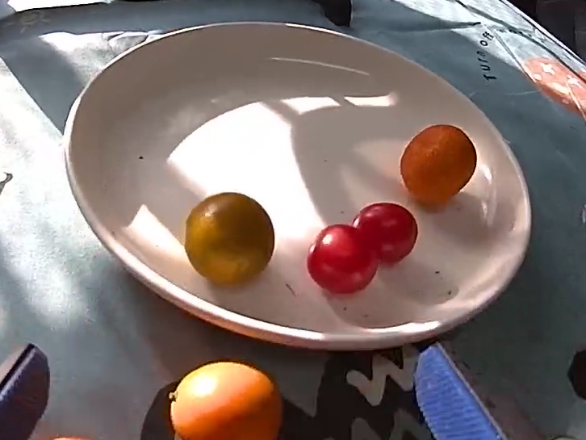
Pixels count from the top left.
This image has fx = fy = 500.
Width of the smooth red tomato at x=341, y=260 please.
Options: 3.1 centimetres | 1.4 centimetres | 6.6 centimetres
3.1 centimetres

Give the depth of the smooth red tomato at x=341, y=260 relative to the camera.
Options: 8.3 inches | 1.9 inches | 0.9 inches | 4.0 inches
8.3 inches

